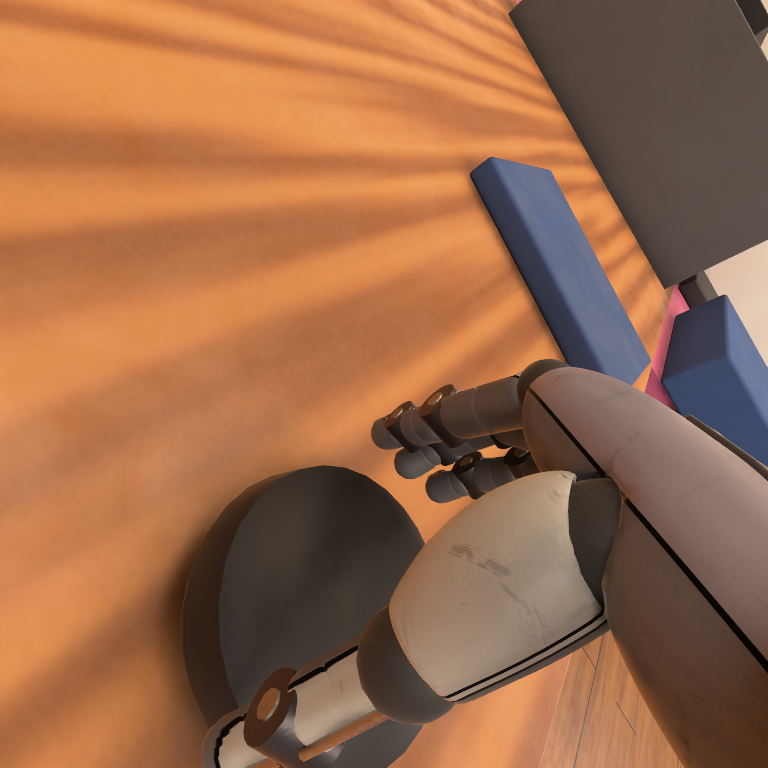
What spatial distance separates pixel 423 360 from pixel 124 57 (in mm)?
187

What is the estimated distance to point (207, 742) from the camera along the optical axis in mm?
107

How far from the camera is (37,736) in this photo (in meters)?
0.119

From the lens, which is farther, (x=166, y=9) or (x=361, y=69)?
(x=361, y=69)

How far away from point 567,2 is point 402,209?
69.6 centimetres

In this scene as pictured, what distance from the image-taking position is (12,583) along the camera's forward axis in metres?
0.127

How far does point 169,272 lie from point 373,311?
4.23 inches

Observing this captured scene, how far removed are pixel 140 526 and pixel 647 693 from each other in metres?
0.134

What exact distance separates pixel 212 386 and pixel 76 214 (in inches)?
2.77

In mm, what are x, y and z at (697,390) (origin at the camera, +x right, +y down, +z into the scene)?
(375, 8, 646)

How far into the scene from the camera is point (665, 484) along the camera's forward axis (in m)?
0.071

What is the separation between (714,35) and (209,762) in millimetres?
961

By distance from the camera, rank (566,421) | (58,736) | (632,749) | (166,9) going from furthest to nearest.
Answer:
1. (632,749)
2. (166,9)
3. (58,736)
4. (566,421)

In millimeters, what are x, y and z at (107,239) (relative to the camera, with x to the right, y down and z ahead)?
(-92, -48, 181)

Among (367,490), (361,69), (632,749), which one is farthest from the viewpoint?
(632,749)

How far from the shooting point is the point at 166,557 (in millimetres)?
154

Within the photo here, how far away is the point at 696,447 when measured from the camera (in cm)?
7.6

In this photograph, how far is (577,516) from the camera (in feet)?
0.249

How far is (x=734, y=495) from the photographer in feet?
0.216

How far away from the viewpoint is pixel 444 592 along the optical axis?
0.263 feet

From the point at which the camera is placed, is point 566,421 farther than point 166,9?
No

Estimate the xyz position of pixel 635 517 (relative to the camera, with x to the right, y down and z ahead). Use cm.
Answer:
(3.3, 1.7, 7.0)

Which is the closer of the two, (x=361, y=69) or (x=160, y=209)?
(x=160, y=209)
